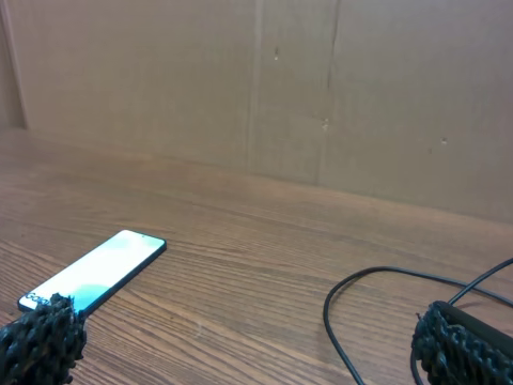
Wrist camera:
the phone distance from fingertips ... 0.348 m.
